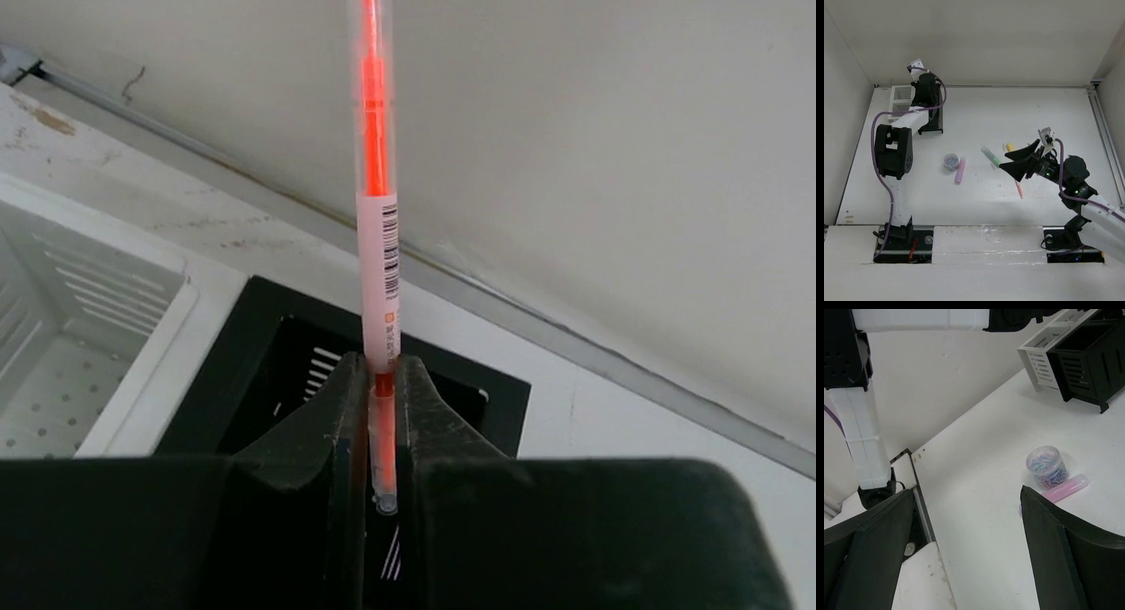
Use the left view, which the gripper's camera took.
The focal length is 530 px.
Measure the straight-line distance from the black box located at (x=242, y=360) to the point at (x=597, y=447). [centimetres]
24

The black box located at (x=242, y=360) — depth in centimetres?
17

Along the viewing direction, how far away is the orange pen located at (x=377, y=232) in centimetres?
13

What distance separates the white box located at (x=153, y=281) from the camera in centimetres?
19

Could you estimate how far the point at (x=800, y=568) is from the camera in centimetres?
32

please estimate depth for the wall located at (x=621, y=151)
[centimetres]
25

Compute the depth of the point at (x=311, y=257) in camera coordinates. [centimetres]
34

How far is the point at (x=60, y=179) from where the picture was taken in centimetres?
32

